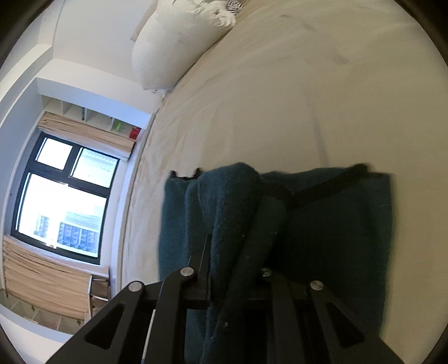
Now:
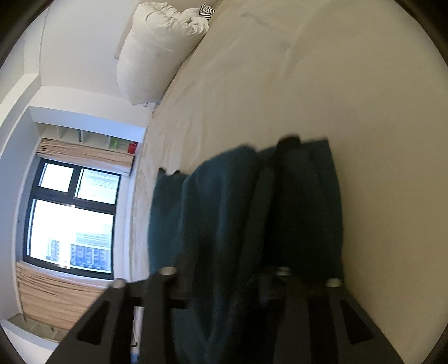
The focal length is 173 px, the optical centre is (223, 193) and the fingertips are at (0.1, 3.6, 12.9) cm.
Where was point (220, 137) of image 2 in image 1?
[256, 138]
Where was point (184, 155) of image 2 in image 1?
[207, 148]
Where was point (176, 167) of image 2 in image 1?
[195, 161]
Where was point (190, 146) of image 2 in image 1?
[216, 139]
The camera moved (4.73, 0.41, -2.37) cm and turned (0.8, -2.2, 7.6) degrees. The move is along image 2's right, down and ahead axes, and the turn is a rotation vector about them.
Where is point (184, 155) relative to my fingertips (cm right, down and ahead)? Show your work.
In image 1: (207, 148)
Lens distortion: small
Without the rotation = (207, 148) rotated by (-0.8, 2.2, -7.6) degrees = (208, 153)
Shift in x = 208 - 184 = 24 px
Pixels from centre = 208 - 223 = -15 px
Depth = (focal length * move right - pixels from centre * move ahead) / shift = (173 * 4.73 - (-15) * (-2.37)) / 24 = (818.29 - 35.55) / 24 = 782.74 / 24 = 32.6 cm
Right of the camera ~ -7.8 cm
Down from the camera ~ -7.4 cm
From the fingertips = (right, down, depth) - fingertips = (-7.8, -7.4, 32.6) - (0.1, 3.6, 12.9) = (-7.9, -11.0, 19.7) cm
Would the fingertips close on that exact spot? no
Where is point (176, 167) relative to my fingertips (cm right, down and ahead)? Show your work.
In image 1: (195, 161)
Lens distortion: small
Without the rotation = (195, 161) rotated by (-0.8, 2.2, -7.6) degrees = (198, 167)
Shift in x = 198 - 176 = 22 px
Pixels from centre = 198 - 223 = -25 px
Depth = (focal length * move right - pixels from centre * move ahead) / shift = (173 * 4.73 - (-25) * (-2.37)) / 22 = (818.29 - 59.25) / 22 = 759.04 / 22 = 34.5 cm
Right of the camera ~ -9.8 cm
Down from the camera ~ -5.4 cm
From the fingertips = (right, down, depth) - fingertips = (-9.8, -5.4, 34.5) - (0.1, 3.6, 12.9) = (-9.9, -9.0, 21.6) cm
Would the fingertips close on that exact spot? no
